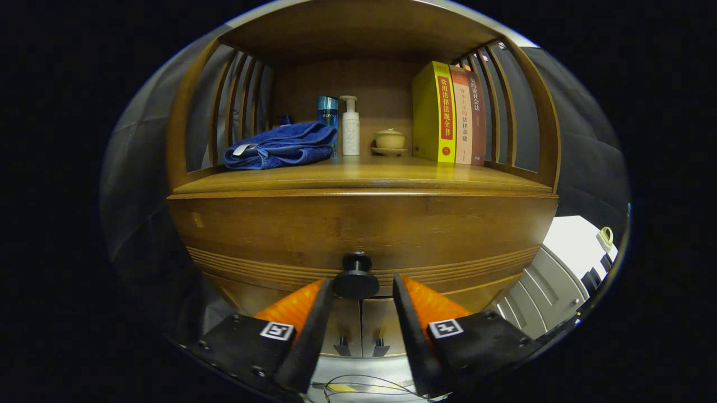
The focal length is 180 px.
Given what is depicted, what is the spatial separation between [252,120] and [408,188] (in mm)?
462

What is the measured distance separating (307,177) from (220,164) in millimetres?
268

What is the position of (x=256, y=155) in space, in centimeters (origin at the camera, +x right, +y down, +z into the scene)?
(-17.8, -10.1, 25.6)

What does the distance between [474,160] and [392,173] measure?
0.277m

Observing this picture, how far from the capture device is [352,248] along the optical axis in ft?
0.582

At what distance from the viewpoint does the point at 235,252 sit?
0.183 meters

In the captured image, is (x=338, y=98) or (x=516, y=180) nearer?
(x=516, y=180)

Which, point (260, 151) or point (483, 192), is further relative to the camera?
point (260, 151)

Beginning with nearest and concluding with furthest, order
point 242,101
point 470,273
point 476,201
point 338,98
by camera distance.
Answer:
point 476,201 → point 470,273 → point 242,101 → point 338,98

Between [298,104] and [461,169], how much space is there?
0.502m

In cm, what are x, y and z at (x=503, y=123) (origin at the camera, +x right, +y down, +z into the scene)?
(29.2, -20.4, 25.5)

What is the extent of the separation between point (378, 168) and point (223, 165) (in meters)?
0.319

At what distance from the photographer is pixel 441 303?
0.094m

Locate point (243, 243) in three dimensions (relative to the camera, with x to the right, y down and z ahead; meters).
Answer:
(-0.140, 0.046, 0.178)

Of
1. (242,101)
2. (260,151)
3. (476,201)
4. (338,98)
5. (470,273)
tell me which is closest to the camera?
(476,201)

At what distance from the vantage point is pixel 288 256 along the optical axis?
0.182 metres

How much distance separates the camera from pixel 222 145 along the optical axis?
0.902ft

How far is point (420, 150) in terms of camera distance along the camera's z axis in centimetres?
44.0

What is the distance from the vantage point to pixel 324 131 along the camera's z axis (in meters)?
0.321

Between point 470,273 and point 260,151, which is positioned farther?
point 260,151

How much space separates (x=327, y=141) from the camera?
0.337 meters

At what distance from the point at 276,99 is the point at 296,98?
0.073m

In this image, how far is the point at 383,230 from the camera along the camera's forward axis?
17.1 centimetres
